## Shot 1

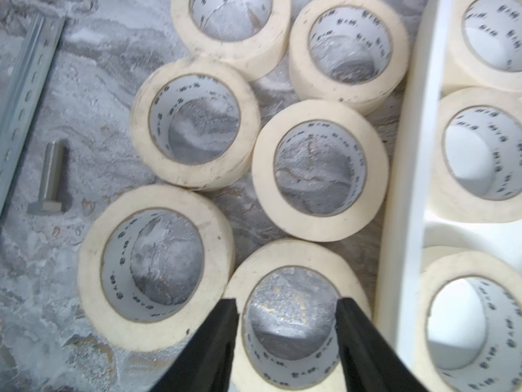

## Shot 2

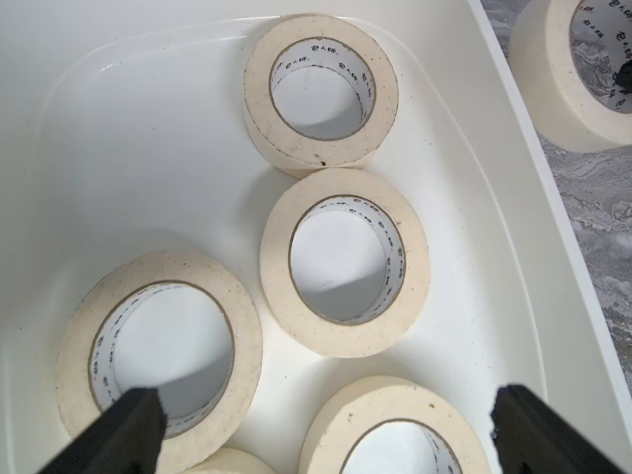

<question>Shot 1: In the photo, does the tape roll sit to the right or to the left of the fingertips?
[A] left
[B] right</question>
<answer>A</answer>
